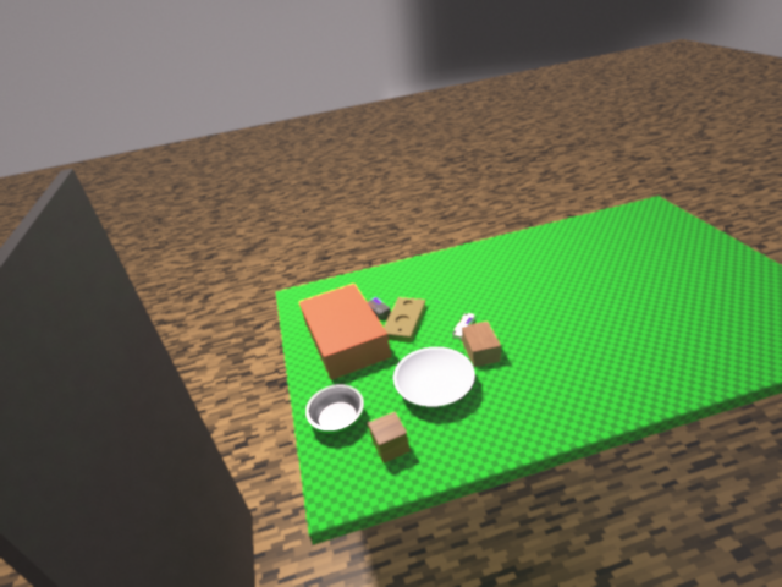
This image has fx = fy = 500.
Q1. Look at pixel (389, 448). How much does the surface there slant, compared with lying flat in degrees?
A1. 89

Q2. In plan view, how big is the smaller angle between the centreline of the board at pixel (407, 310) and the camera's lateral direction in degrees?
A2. 72

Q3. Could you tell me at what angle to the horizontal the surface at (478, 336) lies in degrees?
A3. 0

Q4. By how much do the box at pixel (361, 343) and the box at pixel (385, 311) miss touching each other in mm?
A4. 7

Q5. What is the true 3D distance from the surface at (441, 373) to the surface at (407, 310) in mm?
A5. 176

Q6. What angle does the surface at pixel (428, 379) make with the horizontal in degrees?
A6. 1

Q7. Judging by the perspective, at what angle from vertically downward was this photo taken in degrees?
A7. 54

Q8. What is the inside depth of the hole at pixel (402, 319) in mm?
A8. 7

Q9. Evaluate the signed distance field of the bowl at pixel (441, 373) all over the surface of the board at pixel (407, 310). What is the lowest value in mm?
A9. 59

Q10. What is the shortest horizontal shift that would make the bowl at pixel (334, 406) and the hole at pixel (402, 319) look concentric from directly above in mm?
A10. 241

